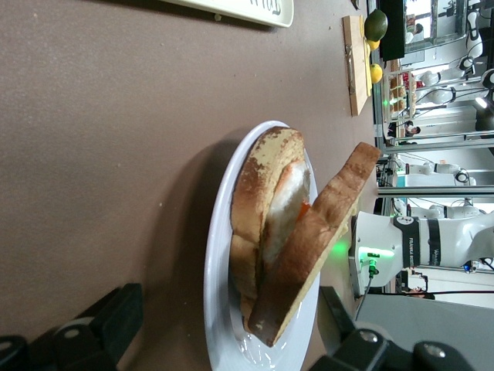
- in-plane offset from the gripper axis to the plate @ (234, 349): right by 0.1 centimetres, down by 3.9 centimetres
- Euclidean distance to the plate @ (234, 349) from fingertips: 4.2 centimetres
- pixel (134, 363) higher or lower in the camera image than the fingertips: lower
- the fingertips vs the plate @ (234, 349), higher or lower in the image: higher
